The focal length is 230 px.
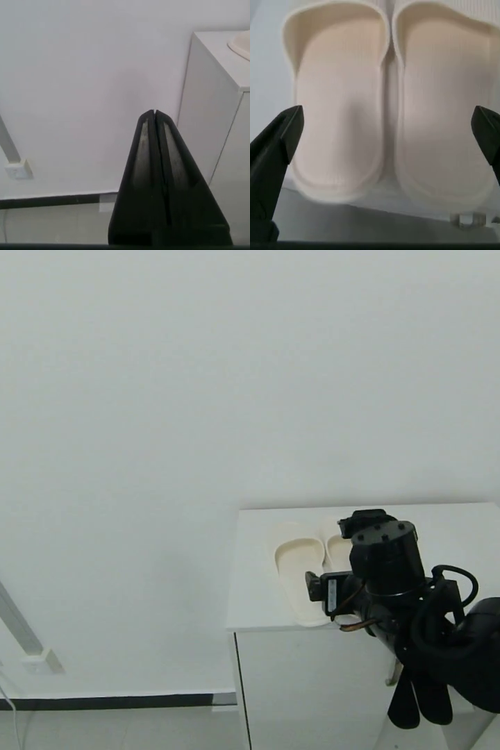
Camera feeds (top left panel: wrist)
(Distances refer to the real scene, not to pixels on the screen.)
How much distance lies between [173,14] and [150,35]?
0.06 meters

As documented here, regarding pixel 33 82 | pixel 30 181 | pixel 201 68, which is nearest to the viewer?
pixel 201 68

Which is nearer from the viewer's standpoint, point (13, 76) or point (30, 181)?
point (13, 76)

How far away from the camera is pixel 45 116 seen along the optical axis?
589 mm

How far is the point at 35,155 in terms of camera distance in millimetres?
672

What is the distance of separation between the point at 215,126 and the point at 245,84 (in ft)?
0.36

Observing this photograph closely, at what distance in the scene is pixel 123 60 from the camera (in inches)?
20.24

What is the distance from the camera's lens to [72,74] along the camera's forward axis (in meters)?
0.53

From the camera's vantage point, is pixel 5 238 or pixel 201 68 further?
pixel 5 238

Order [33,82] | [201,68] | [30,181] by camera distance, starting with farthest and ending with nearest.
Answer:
[30,181]
[33,82]
[201,68]

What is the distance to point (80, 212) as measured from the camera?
82.0 centimetres

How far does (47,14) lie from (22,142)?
0.35m

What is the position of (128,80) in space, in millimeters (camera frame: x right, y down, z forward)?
(10, -106, 545)

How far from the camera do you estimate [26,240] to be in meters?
0.76

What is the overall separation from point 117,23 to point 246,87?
0.29 meters

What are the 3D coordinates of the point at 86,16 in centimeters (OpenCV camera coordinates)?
(-7.6, -21.4, 45.4)

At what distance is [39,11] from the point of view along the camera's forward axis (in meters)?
0.44

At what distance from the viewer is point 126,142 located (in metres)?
0.67

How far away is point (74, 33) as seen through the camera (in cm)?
47.0

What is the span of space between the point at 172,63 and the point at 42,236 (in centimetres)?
69.0

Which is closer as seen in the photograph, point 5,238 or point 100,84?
point 100,84

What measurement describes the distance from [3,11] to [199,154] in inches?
18.92

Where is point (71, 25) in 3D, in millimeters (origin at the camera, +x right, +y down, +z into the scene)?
(-106, -200, 461)
